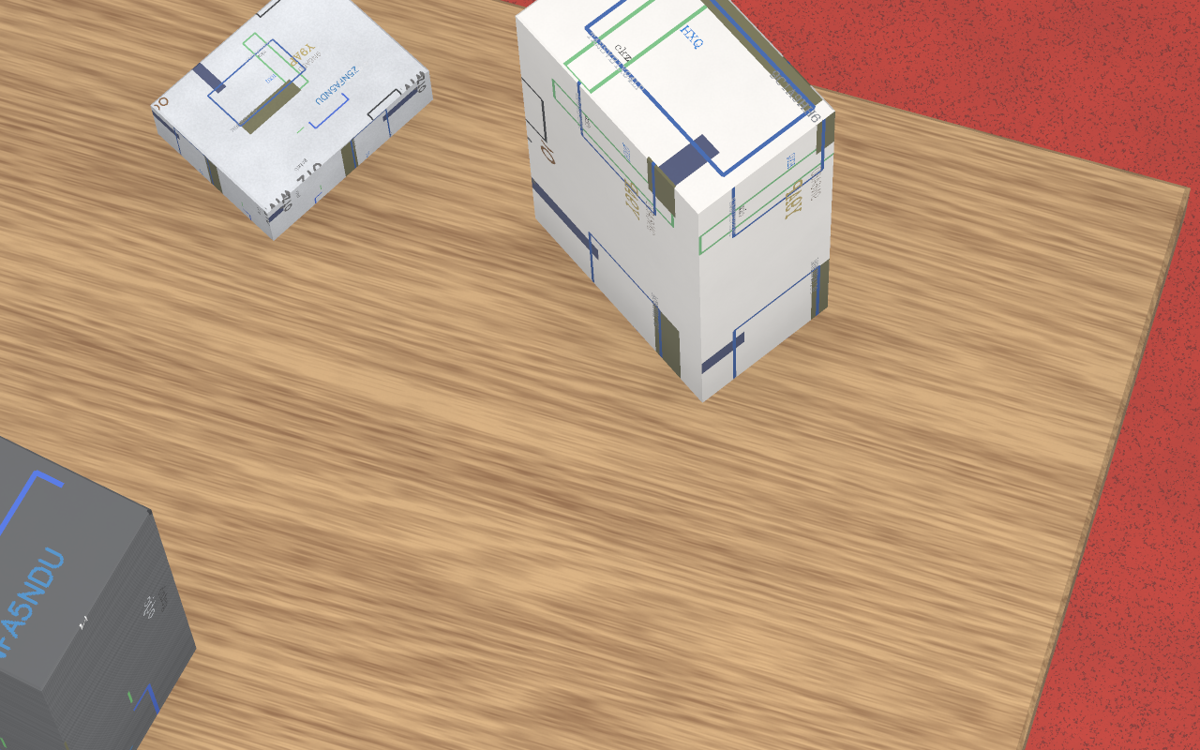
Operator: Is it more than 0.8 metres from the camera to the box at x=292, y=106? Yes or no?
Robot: yes
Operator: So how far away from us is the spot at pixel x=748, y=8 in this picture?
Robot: about 2.47 metres
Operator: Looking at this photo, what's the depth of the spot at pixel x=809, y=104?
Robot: about 1.56 metres
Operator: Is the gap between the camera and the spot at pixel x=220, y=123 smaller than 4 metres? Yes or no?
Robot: yes
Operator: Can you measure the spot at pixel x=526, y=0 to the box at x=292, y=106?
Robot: about 0.76 metres
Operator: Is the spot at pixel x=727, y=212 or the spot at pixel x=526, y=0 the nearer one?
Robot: the spot at pixel x=727, y=212
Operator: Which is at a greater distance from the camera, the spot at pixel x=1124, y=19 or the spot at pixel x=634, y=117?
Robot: the spot at pixel x=1124, y=19
